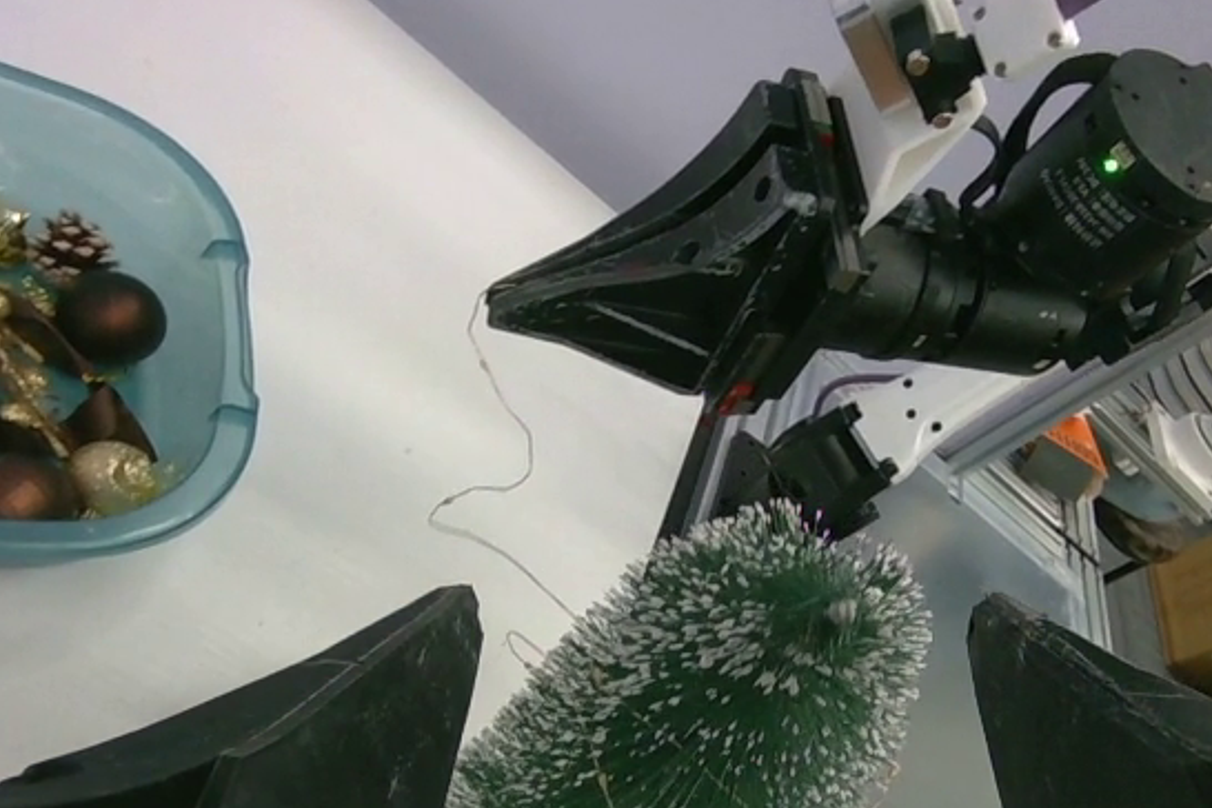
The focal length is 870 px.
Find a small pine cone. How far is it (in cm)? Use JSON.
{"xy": [72, 247], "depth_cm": 43.9}
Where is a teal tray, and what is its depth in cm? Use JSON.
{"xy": [67, 152], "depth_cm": 43.2}
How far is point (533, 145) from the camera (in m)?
0.787
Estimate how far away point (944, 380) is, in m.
0.584
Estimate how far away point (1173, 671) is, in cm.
321.7
